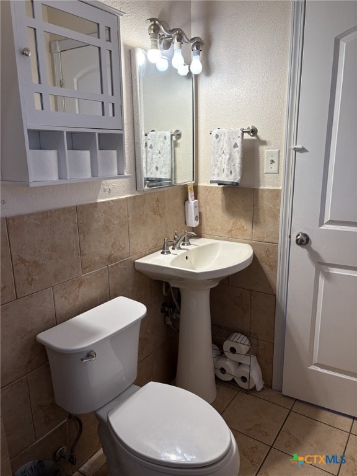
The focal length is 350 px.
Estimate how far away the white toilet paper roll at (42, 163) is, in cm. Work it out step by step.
Endpoints: (41, 149), (41, 181)
True span ≈ 10.1 cm
Span in pixels = 181 - 149 = 32 px
Distance = focal length · true span / span in pixels = 350 · 10.1 / 32 = 110.5 cm
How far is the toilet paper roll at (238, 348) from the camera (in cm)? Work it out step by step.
Endpoints: (237, 332), (237, 362)
True span ≈ 17.2 cm
Span in pixels = 362 - 332 = 30 px
Distance = focal length · true span / span in pixels = 350 · 17.2 / 30 = 200.7 cm
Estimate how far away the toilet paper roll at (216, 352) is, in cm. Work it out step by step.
Endpoints: (212, 343), (214, 362)
True span ≈ 11.7 cm
Span in pixels = √((214 - 212)² + (362 - 343)²) = 19 px
Distance = focal length · true span / span in pixels = 350 · 11.7 / 19 = 215.5 cm
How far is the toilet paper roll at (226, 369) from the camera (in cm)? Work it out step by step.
Endpoints: (214, 363), (235, 373)
True span ≈ 13.8 cm
Span in pixels = √((235 - 214)² + (373 - 363)²) = 23 px
Distance = focal length · true span / span in pixels = 350 · 13.8 / 23 = 210.0 cm
